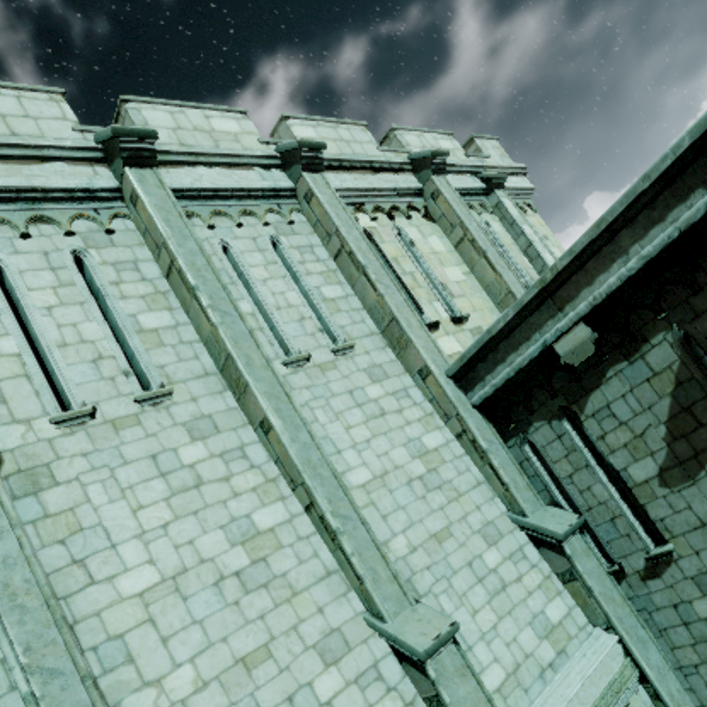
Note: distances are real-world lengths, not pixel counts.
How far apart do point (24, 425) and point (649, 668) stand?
894 cm

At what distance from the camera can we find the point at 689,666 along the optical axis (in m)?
7.10

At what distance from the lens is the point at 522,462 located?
8883 millimetres

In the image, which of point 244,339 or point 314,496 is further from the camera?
point 244,339

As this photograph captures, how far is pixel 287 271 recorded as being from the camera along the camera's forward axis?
32.4 feet

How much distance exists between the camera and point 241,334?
7.90 m

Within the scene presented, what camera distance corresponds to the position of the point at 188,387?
7.67m

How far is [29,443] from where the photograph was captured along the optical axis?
6.39 meters

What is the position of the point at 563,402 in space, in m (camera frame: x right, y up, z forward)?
(3.24, -0.77, 8.11)

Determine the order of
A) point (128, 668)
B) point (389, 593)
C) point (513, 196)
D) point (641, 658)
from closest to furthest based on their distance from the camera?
point (128, 668)
point (389, 593)
point (641, 658)
point (513, 196)

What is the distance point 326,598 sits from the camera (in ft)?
21.1

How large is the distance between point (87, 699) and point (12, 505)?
77.2 inches

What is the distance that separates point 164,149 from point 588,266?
6963 mm

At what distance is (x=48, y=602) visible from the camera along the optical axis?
197 inches

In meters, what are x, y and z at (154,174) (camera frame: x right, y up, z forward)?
(-2.94, 2.61, 9.00)

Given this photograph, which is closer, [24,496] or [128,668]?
[128,668]

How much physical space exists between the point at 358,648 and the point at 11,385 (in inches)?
200

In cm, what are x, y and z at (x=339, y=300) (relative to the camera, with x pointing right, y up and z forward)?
(-20, 89, 1008)

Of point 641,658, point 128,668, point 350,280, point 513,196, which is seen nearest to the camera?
point 128,668

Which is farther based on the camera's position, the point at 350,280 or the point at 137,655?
the point at 350,280

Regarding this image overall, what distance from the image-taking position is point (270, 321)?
919cm

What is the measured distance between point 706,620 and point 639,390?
344 cm

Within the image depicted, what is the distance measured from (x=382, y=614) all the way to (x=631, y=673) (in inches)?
161
